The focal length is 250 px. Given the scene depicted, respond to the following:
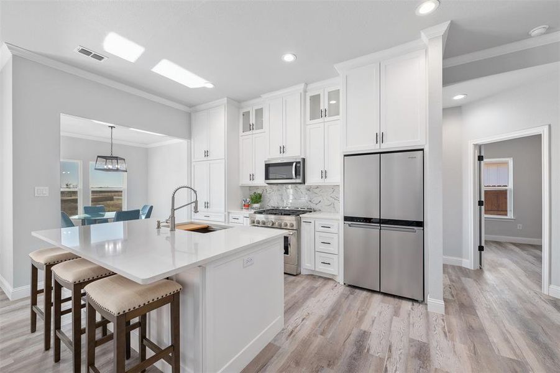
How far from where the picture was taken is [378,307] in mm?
2643

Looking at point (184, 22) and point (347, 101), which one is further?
point (347, 101)

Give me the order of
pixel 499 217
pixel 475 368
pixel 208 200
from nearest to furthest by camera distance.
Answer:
pixel 475 368 → pixel 208 200 → pixel 499 217

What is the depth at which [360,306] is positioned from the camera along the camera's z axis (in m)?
2.66

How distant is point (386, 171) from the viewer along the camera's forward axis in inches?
113

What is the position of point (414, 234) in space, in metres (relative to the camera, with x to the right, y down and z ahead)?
(1.48, 0.52, 2.71)

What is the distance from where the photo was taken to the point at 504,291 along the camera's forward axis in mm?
2986

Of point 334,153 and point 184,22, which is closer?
point 184,22

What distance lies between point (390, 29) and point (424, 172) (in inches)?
59.4

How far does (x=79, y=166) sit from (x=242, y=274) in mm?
6492

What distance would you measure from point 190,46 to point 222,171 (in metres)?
2.16

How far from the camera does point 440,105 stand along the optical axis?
249 cm

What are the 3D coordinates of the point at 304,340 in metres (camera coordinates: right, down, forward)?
(0.21, 1.29, 2.07)

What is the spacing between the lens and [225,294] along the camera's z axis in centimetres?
161

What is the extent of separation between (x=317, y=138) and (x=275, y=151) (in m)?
0.76

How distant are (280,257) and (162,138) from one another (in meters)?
5.86

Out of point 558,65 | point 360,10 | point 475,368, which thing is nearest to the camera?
point 475,368

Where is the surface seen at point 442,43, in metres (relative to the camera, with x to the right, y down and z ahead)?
(1.69, -1.48, 2.55)

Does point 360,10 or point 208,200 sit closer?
point 360,10

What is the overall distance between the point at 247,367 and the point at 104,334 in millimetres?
1274

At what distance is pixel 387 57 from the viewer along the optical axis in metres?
2.87

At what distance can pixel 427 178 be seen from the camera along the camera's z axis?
8.68 ft

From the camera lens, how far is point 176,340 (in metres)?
1.47
